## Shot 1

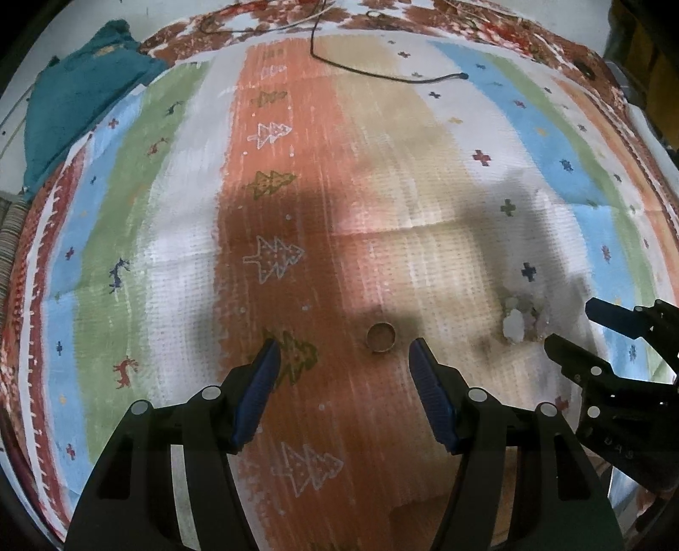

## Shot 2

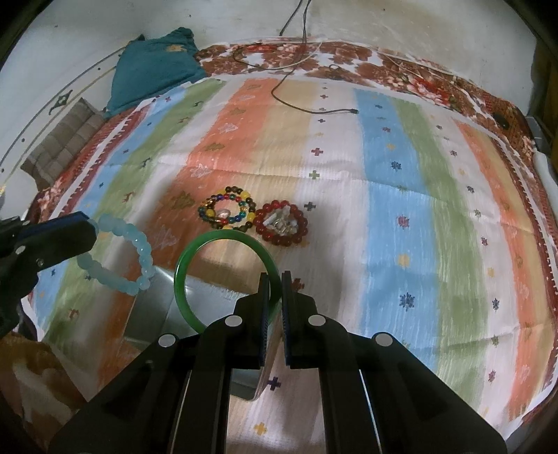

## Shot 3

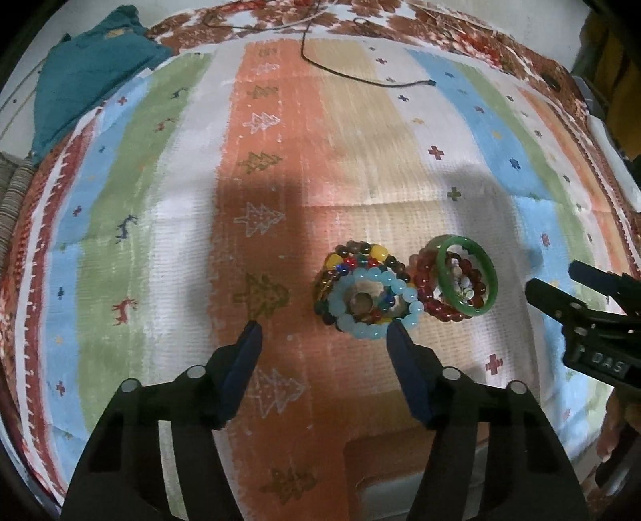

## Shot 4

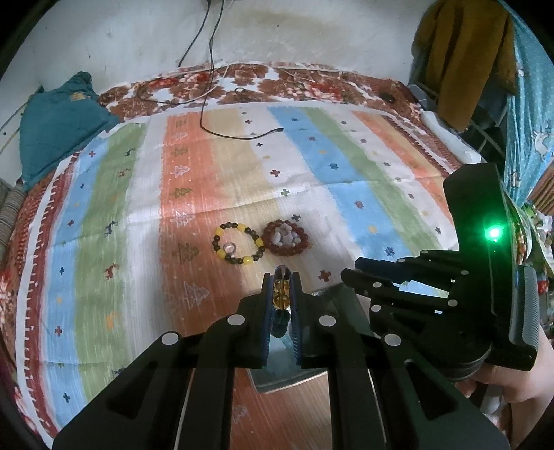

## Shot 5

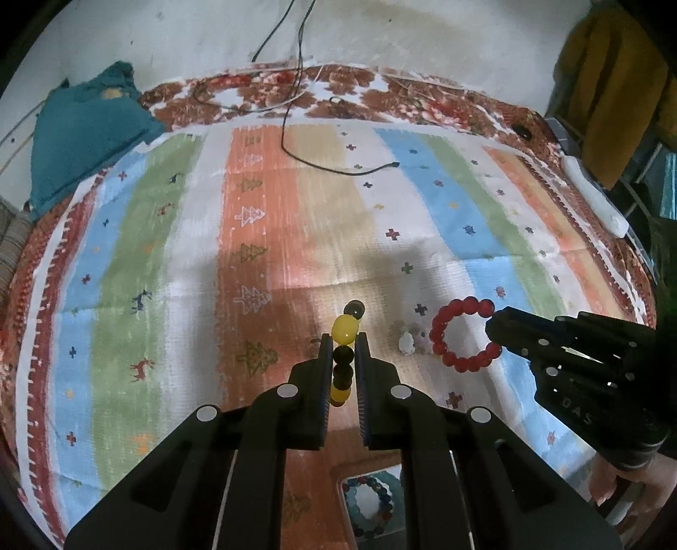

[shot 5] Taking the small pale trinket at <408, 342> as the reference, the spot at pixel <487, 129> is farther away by 41.0 centimeters.
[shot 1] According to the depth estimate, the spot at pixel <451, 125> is 21.6 centimeters from the camera.
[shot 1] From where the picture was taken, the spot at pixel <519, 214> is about 18.3 centimeters away.
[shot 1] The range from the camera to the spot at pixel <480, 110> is 23.0 centimeters.
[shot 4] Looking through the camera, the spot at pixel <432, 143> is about 73.1 centimeters away.
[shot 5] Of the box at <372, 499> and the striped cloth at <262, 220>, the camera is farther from the striped cloth.
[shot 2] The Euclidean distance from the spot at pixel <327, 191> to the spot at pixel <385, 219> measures 9.4 centimeters.
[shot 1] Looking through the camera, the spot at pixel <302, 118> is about 21.7 centimeters away.
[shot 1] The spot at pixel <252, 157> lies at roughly 19.9 centimeters from the camera.
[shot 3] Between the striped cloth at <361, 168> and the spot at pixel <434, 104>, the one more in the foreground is the striped cloth at <361, 168>.
